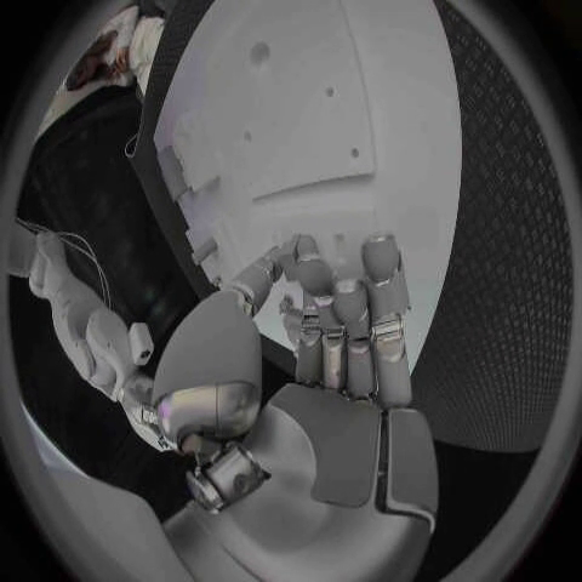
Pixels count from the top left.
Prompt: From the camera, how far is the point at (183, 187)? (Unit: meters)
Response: 0.173

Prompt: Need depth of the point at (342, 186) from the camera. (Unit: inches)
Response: 3.8

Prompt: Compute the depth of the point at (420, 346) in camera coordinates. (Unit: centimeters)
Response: 12.5

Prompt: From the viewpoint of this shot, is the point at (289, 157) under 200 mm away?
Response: Yes.

